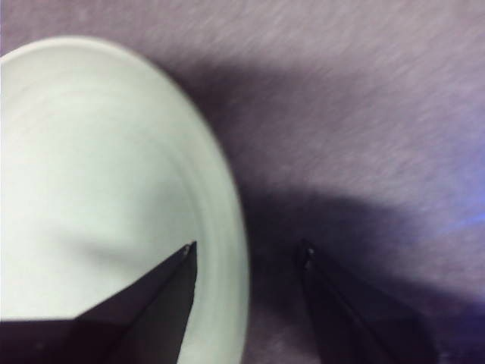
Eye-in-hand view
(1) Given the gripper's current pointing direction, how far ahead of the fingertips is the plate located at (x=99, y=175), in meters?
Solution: About 0.042 m
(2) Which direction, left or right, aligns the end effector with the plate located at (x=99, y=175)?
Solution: Left
